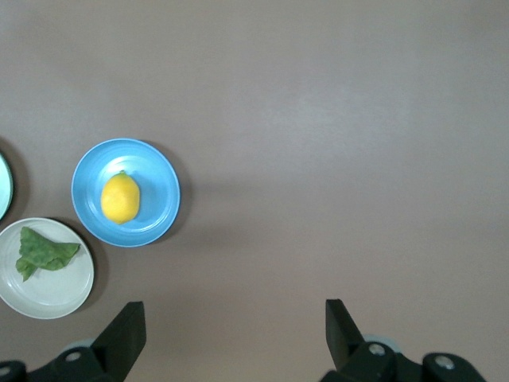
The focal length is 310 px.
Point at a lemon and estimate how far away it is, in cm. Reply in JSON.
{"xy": [121, 191], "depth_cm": 51.6}
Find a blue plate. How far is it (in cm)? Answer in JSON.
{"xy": [131, 155], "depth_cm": 56.1}
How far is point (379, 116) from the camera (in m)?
0.544
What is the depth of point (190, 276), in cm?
59.5
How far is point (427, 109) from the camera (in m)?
0.540
